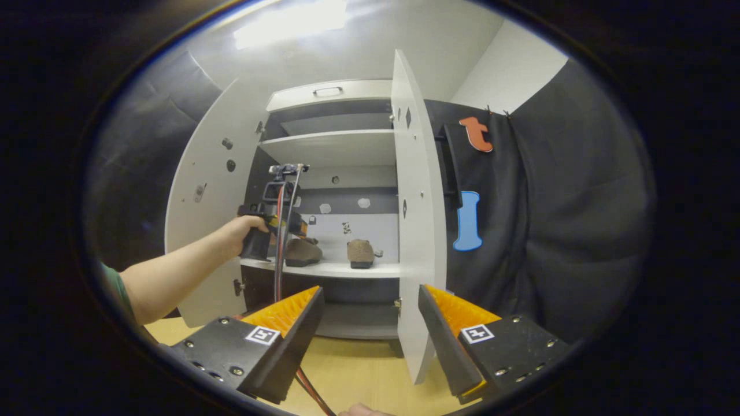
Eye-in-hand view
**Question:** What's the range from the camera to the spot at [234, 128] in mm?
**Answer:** Estimated at 367 mm.

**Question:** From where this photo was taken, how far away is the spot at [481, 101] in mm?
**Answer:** It's roughly 1199 mm from the lens.

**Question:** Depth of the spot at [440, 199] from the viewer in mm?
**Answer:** Close to 193 mm.

